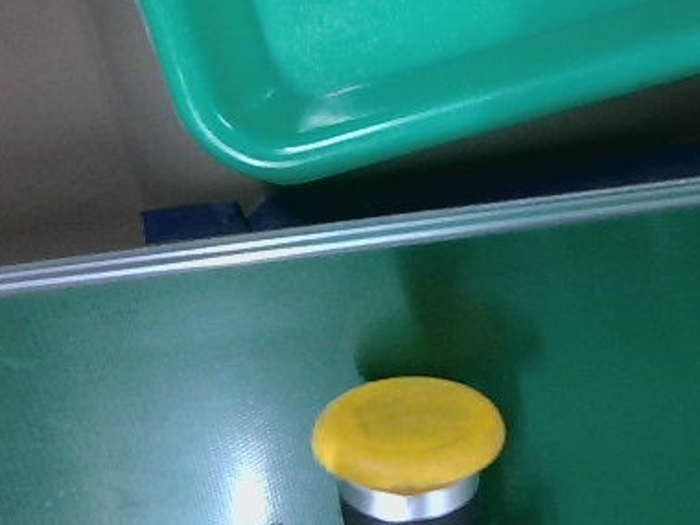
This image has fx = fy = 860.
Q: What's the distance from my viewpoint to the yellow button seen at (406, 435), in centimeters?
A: 17.2 centimeters
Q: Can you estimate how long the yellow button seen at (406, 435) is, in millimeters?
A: 39 millimeters
